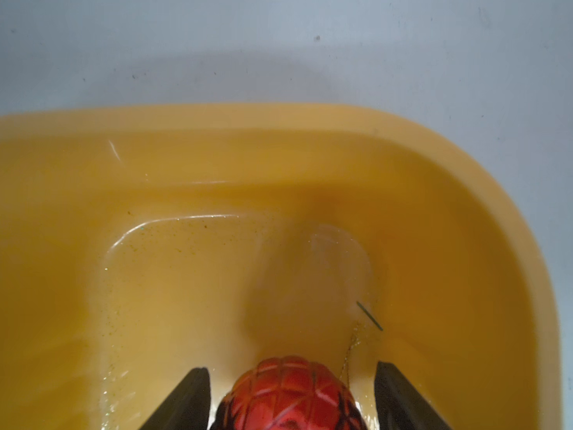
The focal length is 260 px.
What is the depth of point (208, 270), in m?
0.123
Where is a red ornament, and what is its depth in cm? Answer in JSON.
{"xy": [289, 410], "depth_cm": 7.4}
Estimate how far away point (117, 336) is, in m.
0.122
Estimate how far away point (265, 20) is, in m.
0.132
